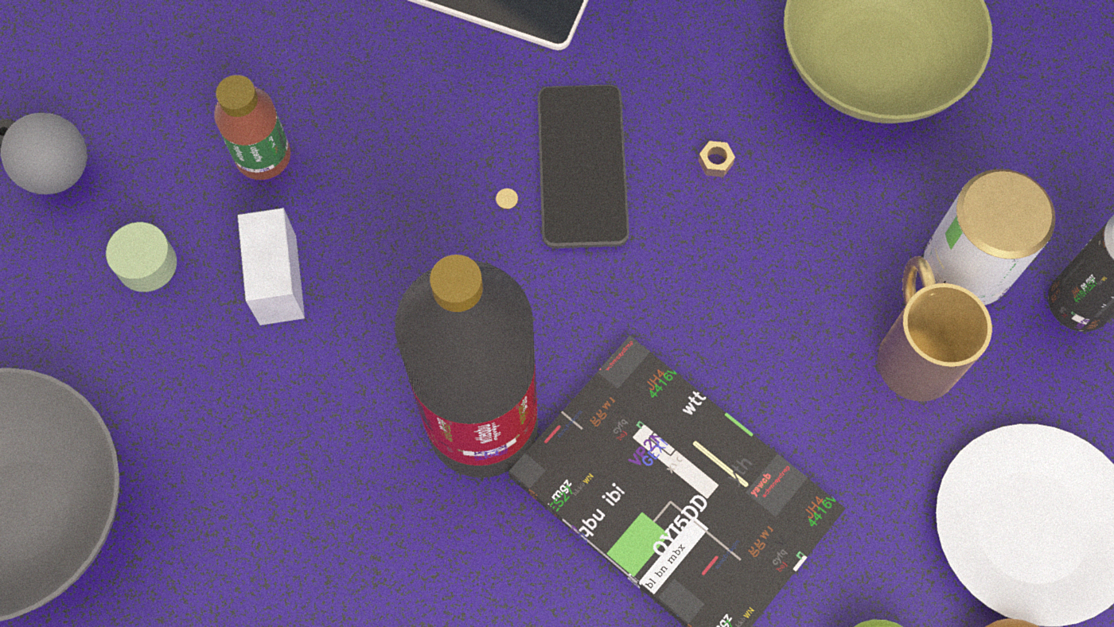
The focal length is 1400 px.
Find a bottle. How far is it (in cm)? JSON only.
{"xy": [251, 128], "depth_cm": 110.5}
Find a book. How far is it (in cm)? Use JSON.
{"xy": [675, 492], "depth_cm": 106.9}
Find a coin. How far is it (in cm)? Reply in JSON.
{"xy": [507, 198], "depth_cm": 117.2}
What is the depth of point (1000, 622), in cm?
100.9
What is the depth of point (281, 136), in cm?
114.9
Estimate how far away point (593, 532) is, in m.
1.06
